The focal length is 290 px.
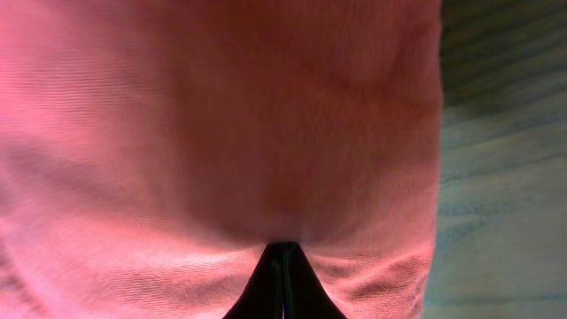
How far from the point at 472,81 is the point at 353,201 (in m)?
0.048

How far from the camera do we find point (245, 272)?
0.367 ft

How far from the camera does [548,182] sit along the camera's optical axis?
0.291 ft

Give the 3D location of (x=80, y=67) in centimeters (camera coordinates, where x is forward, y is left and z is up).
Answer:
(8.1, 5.7, 2.6)

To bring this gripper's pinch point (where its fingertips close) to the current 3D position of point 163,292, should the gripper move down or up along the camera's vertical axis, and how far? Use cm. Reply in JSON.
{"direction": "down", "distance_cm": 2.0}

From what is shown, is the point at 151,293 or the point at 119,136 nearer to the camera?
the point at 119,136

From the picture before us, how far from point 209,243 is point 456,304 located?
10.9cm

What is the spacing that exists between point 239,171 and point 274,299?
4.4cm

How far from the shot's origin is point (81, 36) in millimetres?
77

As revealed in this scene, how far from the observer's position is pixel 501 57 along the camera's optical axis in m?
0.073

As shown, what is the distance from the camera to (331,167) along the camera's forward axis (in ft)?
0.296

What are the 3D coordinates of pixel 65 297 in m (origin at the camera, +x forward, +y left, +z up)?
(0.119, 0.090, -0.058)

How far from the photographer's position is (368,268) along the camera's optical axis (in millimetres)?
107

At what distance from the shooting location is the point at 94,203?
100 mm

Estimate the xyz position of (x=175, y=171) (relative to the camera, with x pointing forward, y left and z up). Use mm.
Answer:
(94, 34, -4)

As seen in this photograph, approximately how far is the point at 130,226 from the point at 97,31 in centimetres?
6.5

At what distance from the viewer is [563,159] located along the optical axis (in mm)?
84

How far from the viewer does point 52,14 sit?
75 mm

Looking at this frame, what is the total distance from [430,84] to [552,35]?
2.8cm

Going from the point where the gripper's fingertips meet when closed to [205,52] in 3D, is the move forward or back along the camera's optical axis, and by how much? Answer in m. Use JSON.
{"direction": "back", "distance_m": 0.017}

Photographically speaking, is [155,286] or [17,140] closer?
[17,140]

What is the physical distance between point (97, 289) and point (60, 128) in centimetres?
6.8

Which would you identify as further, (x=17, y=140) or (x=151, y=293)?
(x=151, y=293)

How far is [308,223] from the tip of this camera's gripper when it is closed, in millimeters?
16

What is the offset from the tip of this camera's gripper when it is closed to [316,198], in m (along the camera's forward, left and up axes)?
(0.000, -0.012, 0.022)
